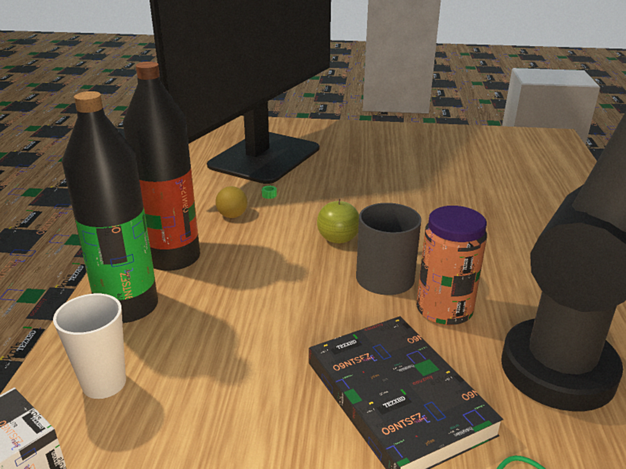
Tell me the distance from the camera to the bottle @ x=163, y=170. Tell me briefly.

Estimated at 34.5 in.

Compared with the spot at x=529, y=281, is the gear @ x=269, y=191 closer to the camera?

no

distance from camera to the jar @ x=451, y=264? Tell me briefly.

Depth: 31.4 in.

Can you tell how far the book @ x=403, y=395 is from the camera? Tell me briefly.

It's about 27.8 in away.

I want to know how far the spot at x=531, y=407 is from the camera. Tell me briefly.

The camera is 28.6 in from the spot at x=531, y=407.

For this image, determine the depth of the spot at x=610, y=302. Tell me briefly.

Its depth is about 25.0 in.

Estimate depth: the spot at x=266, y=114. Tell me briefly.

It's 51.3 in away.

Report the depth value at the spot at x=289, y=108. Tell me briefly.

Estimated at 144.8 in.

